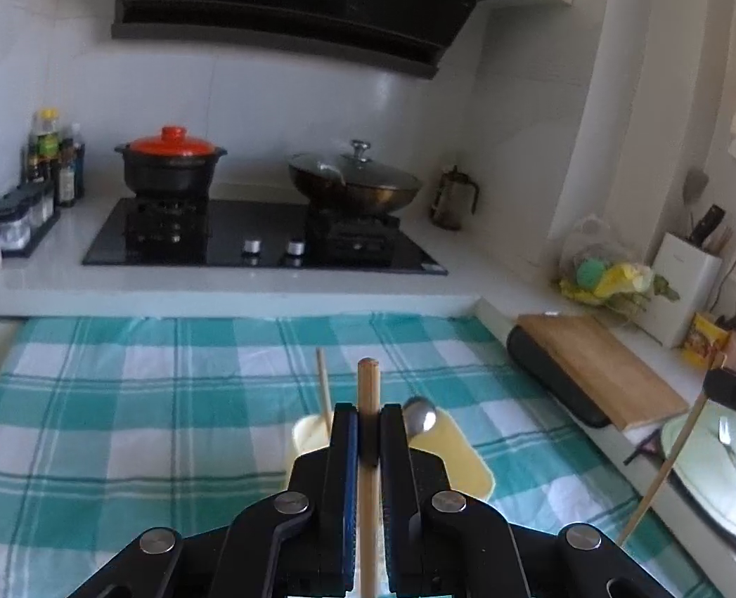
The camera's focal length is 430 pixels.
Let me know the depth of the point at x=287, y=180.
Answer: Estimated at 121.1 centimetres.
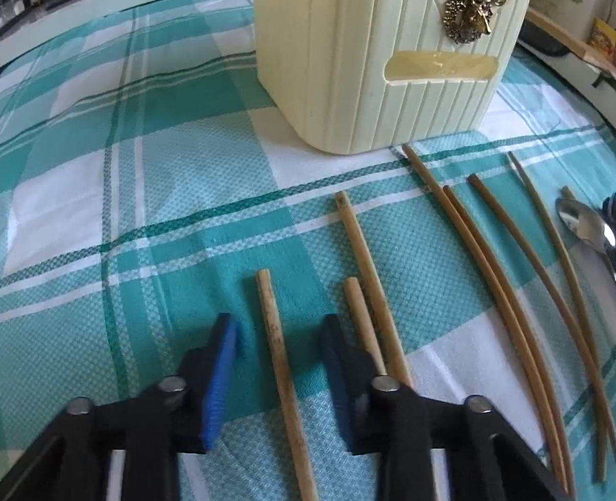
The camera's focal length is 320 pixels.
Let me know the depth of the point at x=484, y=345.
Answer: Estimated at 12.3 centimetres.
